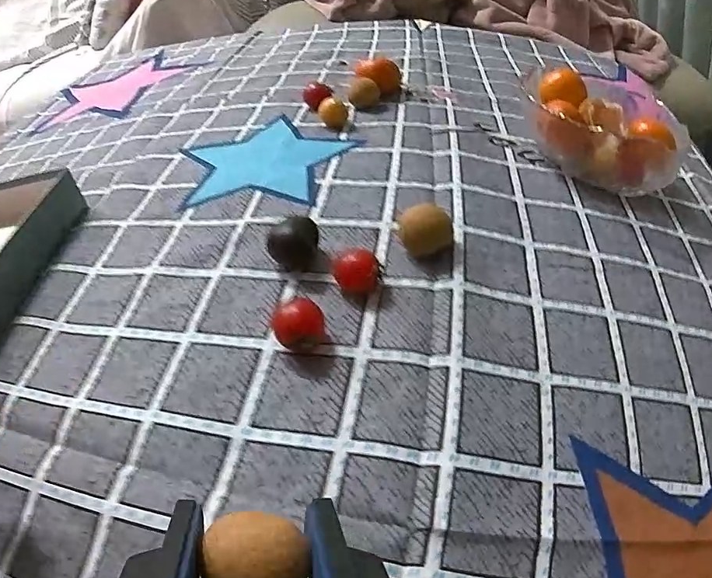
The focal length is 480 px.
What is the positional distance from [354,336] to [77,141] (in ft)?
1.21

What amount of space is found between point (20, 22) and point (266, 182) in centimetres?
195.0

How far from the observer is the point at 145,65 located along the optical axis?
1.850 feet

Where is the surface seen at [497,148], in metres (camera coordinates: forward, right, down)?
(0.321, 0.103, -0.102)

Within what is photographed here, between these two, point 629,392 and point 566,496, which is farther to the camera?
point 629,392

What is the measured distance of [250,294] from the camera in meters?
0.22

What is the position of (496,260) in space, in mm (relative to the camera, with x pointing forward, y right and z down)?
(235, 71, -16)

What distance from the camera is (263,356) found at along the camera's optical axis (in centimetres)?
19.6

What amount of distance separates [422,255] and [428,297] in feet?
0.08

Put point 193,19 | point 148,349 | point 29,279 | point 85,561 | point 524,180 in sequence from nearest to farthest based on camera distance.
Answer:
point 85,561, point 148,349, point 29,279, point 524,180, point 193,19

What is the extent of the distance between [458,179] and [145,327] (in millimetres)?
200

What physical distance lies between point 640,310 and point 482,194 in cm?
11.2

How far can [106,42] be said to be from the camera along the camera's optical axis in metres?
1.05

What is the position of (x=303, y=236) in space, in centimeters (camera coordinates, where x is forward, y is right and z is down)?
(22.4, -2.4, -2.5)

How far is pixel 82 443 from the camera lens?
0.540 feet

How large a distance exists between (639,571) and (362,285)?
0.16 meters

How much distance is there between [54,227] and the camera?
26.3cm

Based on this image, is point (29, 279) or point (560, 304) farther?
point (29, 279)

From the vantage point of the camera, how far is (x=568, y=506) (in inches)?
5.75

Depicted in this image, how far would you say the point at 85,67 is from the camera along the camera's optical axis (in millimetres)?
1007

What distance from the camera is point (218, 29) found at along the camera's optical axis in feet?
2.92

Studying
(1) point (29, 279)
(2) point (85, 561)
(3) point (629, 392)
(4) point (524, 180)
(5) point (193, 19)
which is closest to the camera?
(2) point (85, 561)

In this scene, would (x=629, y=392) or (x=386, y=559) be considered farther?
(x=629, y=392)
